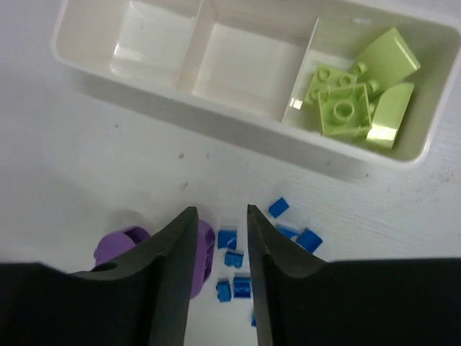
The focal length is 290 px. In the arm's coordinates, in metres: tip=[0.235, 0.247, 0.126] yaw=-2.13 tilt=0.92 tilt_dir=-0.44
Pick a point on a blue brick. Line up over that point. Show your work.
Blue brick: at (281, 205)
Going straight down, the gripper lands at: (245, 201)
Error right in the picture ≈ 0.031 m
Error up in the picture ≈ -0.003 m
Picture right, in the arm's axes = (cos(yaw), sin(yaw)) = (cos(-2.13), sin(-2.13)) = (-0.531, -0.848)
Picture up, in the arm's axes = (-sin(yaw), cos(yaw)) = (0.848, -0.531)
Move = error right · picture right + error up · picture up = 0.031 · (-0.531, -0.848) + (-0.003) · (0.848, -0.531) = (-0.019, -0.025) m
Target = tip + move = (0.235, 0.247) + (-0.019, -0.025) = (0.216, 0.222) m
Distance to move = √((-0.019)² + (-0.025)²) = 0.031 m
Lined up already (within 0.02 m)? 0.031 ≥ 0.02, so no
